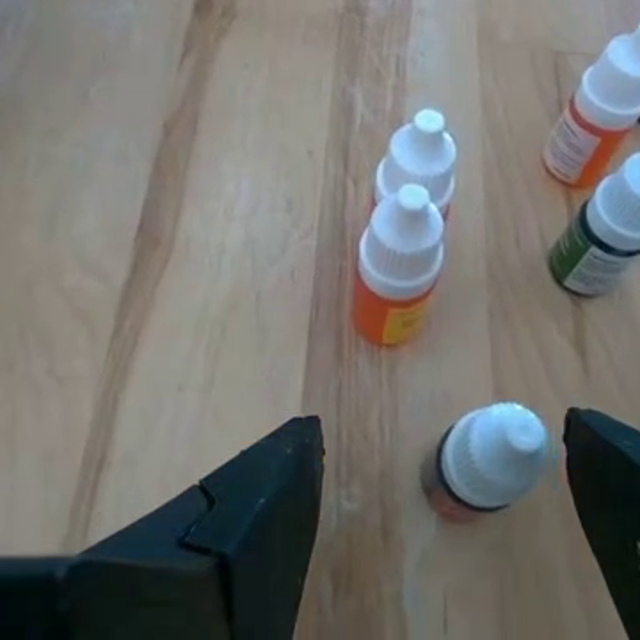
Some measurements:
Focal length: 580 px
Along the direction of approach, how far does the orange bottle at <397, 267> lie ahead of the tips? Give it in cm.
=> That'd be 1.7 centimetres.
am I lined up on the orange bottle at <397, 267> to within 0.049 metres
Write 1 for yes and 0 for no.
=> 1
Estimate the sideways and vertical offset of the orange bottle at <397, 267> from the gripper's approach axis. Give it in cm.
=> Move the gripper 0.8 centimetres to the left and 2.7 centimetres up.
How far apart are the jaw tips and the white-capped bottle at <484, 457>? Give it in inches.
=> roughly 0.5 inches
